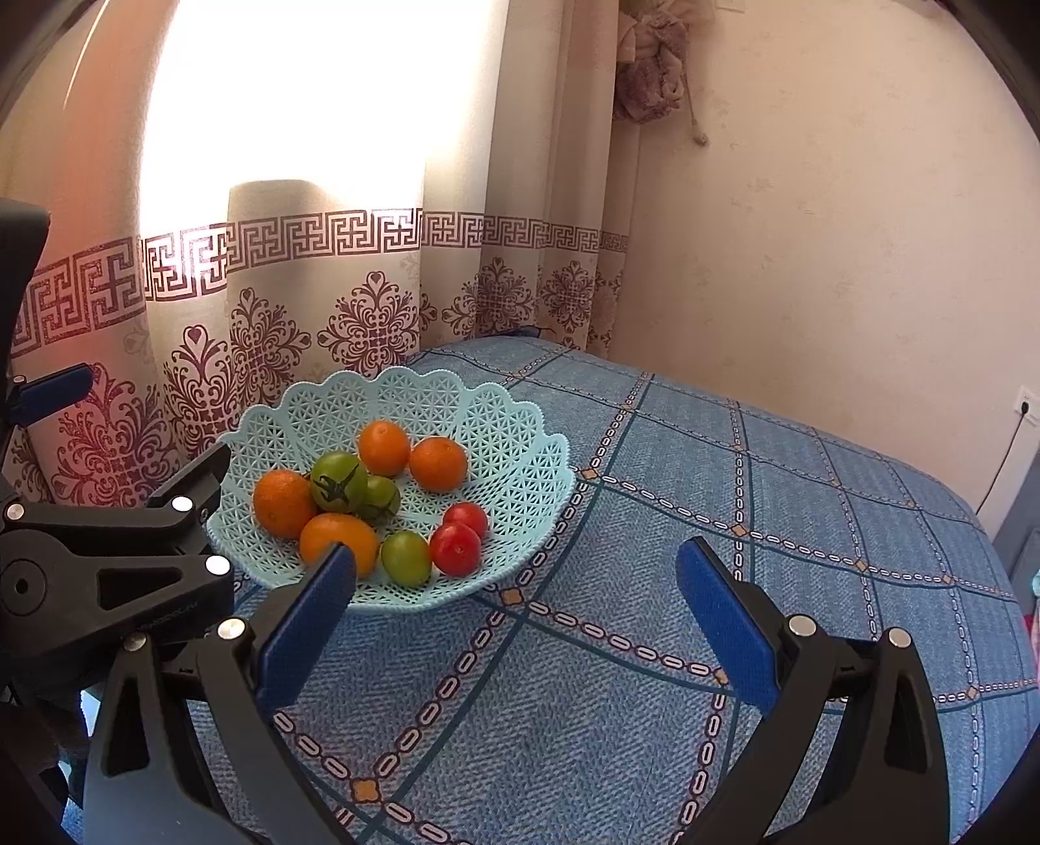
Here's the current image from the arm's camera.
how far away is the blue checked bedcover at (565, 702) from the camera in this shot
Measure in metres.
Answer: Around 0.150 m.
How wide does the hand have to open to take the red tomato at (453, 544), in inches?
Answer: Around 1.0 in.
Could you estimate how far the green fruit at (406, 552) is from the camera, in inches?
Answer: Around 7.5 in.
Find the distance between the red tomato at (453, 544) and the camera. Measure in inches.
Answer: Around 7.5 in.
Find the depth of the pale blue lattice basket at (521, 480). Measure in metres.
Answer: Around 0.254 m.
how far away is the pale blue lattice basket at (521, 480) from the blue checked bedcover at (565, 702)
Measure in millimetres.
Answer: Around 140 mm.
